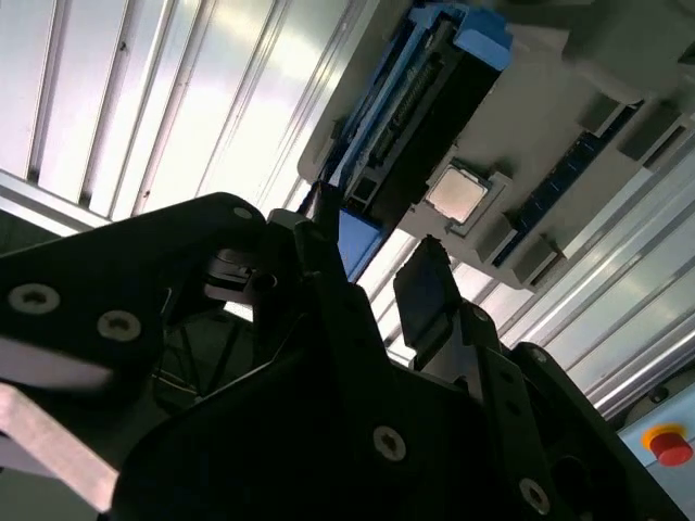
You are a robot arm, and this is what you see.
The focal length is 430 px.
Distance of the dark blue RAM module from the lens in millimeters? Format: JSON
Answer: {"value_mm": 272}
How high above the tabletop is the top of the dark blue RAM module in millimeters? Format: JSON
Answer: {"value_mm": 29}
